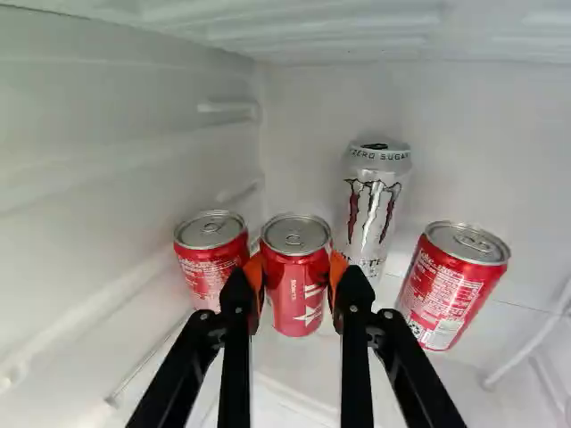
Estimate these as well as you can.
Prompt: How much distance separates the camera from pixel 104,92 (m)?
Response: ~0.117 m

Prompt: Figure out whether pixel 221,51 or pixel 526,388 is nearer the camera.
Response: pixel 221,51

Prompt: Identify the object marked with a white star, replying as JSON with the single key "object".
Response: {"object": "red drink can"}

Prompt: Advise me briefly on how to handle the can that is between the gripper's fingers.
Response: Grip gently, keep it upright

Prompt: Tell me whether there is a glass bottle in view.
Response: No, there is no glass bottle in view.

Prompt: So which is further, the spot @ 358,31 or the taller silver can @ 373,201?
Response: the taller silver can

